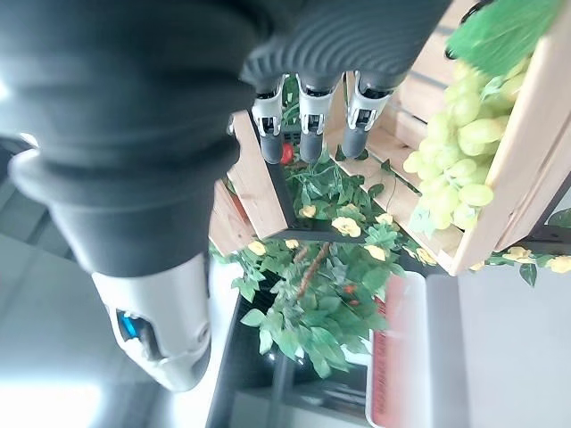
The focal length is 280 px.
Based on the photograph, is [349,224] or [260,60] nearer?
[260,60]

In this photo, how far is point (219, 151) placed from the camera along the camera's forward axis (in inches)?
2.55

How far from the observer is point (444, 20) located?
0.349 metres

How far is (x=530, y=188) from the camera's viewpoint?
0.913 feet

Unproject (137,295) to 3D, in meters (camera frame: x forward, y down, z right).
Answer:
(0.076, 0.018, -0.036)

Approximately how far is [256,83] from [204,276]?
3.01 inches

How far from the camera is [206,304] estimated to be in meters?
0.093

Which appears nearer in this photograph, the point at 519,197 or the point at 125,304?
the point at 125,304

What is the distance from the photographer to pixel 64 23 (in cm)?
3.9

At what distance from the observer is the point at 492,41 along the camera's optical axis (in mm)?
133

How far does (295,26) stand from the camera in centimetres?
7.0

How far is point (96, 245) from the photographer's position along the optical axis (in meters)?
0.066

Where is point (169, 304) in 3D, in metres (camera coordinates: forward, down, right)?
(0.080, 0.022, -0.029)

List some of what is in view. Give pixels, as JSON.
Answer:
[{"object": "green grapes", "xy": [455, 169]}]

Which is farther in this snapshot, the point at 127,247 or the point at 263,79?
the point at 263,79

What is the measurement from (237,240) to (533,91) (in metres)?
0.434

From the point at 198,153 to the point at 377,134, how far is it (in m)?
0.587

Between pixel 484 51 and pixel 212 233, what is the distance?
1.397ft
